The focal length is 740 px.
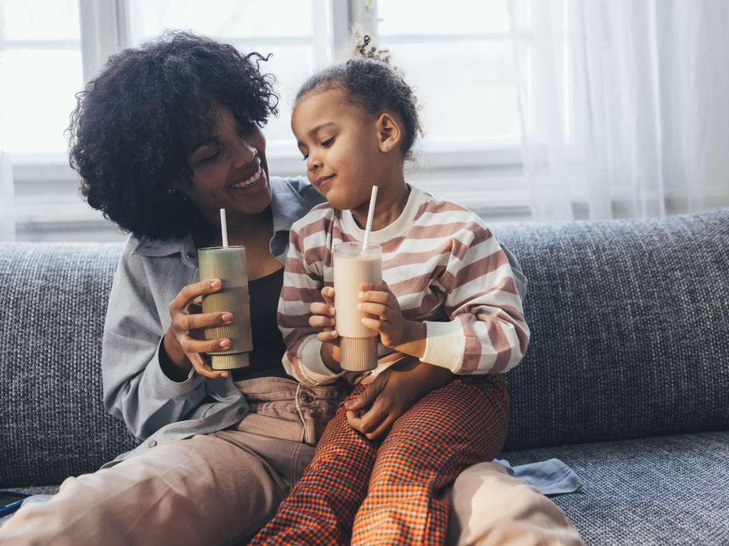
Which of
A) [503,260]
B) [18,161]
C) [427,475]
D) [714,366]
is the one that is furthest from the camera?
[18,161]

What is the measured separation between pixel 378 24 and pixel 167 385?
4.89 feet

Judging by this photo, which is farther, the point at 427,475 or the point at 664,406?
the point at 664,406

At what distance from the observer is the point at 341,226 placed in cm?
147

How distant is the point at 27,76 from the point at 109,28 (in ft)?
0.97

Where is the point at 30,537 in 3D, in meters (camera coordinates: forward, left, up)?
(1.08, 0.49, -0.38)

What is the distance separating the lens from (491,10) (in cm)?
247

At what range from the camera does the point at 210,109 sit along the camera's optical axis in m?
1.51

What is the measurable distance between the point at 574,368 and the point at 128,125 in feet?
3.75

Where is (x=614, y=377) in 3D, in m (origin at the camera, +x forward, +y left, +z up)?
(1.78, -0.60, -0.25)

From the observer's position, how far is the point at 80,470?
5.56ft

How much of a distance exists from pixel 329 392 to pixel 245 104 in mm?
636

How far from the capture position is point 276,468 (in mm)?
1421

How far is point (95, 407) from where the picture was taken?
1.69 meters

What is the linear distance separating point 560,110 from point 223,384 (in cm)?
145

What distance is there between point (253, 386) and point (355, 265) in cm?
45

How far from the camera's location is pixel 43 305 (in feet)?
5.70

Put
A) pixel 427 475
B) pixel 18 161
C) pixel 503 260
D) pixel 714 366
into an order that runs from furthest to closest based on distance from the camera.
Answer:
pixel 18 161 > pixel 714 366 > pixel 503 260 > pixel 427 475

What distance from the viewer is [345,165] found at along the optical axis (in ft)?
4.48

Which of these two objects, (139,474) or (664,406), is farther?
(664,406)

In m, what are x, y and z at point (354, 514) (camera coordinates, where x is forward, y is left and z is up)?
(1.21, 0.02, -0.40)

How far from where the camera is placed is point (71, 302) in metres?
1.75

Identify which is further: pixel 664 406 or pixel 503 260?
pixel 664 406
